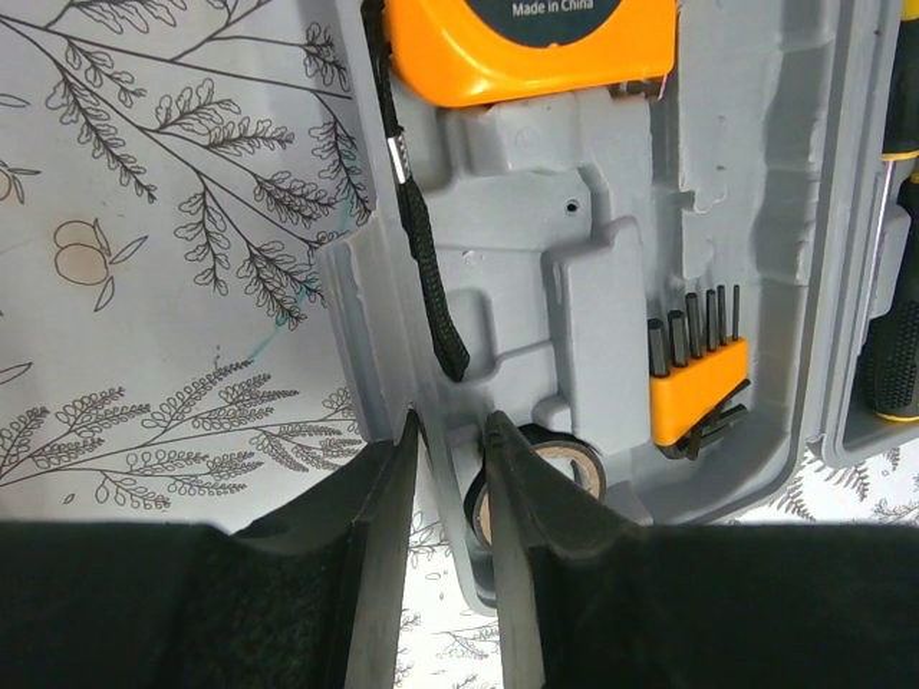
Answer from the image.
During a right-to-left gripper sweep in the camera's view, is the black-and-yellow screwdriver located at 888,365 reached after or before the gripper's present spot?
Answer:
Before.
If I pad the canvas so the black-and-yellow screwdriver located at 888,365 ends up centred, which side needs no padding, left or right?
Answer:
Left.
